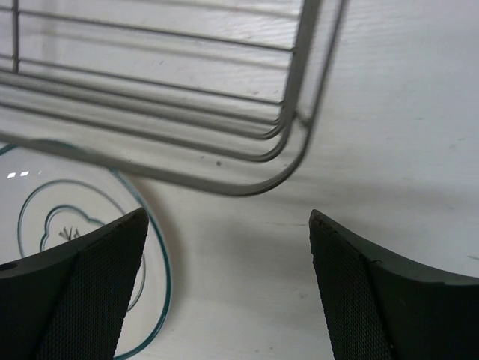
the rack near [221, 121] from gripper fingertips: 8.2 cm
